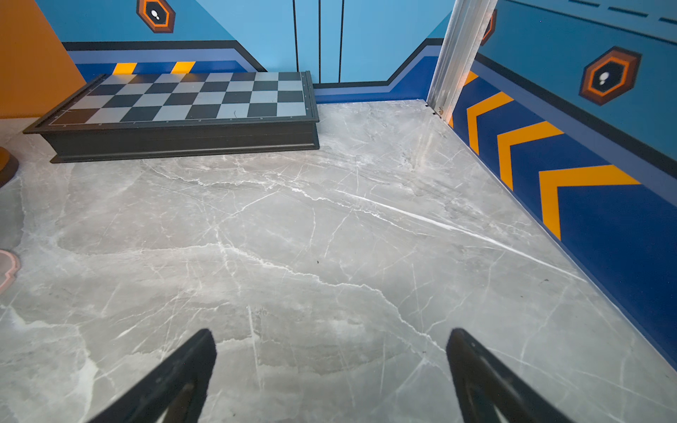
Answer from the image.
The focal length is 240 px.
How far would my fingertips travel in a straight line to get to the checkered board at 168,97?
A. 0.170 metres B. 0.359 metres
B. 0.359 metres
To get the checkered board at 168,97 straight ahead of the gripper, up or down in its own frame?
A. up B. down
A. up
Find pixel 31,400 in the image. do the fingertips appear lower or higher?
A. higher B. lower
A. higher
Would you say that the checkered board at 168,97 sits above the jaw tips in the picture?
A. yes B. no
A. yes
